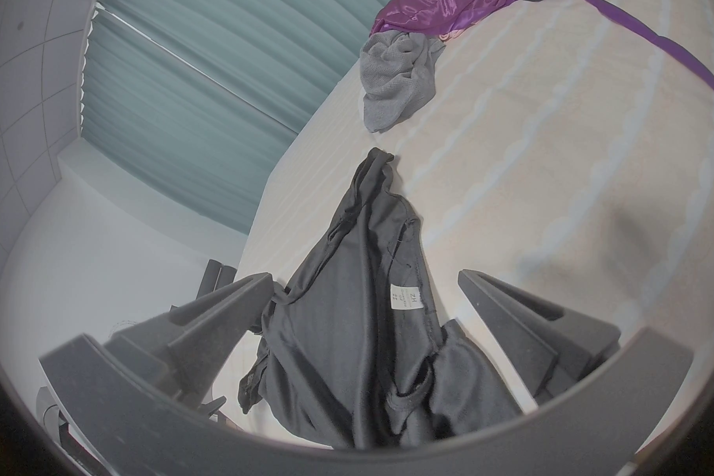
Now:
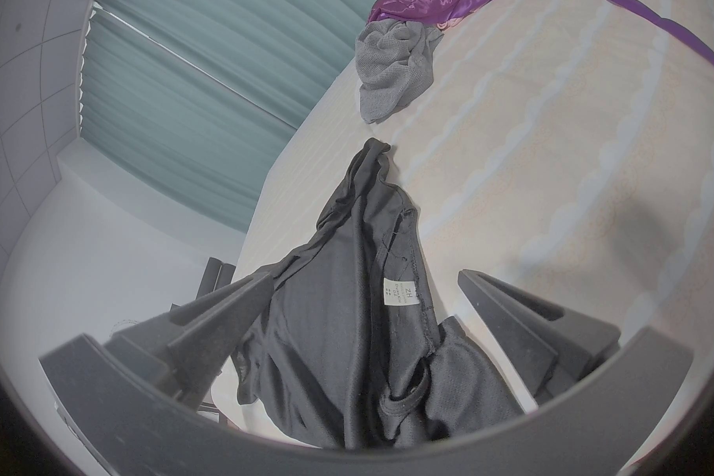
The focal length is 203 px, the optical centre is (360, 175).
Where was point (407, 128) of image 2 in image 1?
[410, 140]
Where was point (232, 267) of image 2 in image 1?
[232, 269]
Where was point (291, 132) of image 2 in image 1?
[292, 136]
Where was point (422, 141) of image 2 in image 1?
[425, 152]
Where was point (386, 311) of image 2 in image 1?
[391, 314]
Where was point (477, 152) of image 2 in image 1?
[477, 166]
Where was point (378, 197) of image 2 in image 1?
[383, 206]
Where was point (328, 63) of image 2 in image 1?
[329, 67]
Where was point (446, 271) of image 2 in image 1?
[448, 277]
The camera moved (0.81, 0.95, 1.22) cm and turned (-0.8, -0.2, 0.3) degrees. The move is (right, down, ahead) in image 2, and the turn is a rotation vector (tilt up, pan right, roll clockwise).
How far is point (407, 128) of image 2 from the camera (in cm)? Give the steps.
Match in image 1: (410, 140)
Lens distortion: small
Corrected for the turn = (410, 140) rotated by (0.8, 0.2, -0.3) degrees = (411, 137)
Disparity in y = 137 - 128 = 9 px, too small to triangulate
Estimated depth ≈ 28.6 cm
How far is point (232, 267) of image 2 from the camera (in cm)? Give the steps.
Match in image 1: (232, 269)
Lens distortion: too large to triangulate
Estimated depth ≈ 197.4 cm
